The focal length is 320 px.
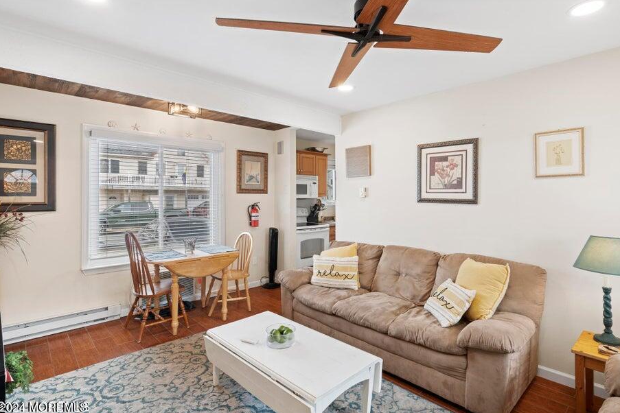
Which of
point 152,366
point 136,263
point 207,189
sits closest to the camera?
point 152,366

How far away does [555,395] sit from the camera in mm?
2171

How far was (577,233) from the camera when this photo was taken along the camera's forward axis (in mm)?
2270

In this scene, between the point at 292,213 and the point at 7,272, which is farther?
the point at 292,213

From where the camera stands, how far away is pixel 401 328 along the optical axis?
224cm

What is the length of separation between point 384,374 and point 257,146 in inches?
135

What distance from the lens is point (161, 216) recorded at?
397 centimetres

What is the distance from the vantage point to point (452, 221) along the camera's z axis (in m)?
2.96

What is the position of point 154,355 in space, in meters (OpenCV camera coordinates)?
(-1.31, 1.26, 2.74)

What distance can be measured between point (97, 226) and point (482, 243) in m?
3.85

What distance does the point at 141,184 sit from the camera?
3.81 meters

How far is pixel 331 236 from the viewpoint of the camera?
18.5ft

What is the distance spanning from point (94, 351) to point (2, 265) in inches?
46.2

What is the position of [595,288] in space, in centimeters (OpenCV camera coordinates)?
(198, 57, 219)

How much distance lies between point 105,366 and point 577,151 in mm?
3902

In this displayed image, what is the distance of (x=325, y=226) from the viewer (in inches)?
208

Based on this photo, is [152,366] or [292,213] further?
[292,213]

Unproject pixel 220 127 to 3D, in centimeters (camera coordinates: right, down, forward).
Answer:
(-120, -106, 435)

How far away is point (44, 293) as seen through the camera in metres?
3.16

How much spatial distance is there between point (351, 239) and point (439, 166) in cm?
137

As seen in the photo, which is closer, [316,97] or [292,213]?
[316,97]

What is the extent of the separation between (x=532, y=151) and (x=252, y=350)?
8.26 ft

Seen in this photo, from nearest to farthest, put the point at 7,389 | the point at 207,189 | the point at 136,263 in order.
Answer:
the point at 7,389, the point at 136,263, the point at 207,189
